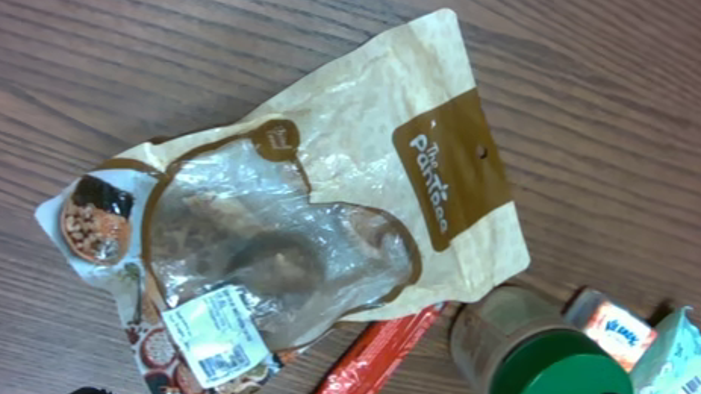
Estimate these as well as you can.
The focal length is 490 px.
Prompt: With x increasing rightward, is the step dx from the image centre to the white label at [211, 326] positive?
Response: no

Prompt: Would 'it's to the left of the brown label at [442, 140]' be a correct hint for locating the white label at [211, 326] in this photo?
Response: yes

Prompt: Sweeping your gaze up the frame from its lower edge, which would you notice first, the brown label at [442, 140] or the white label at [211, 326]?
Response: the white label

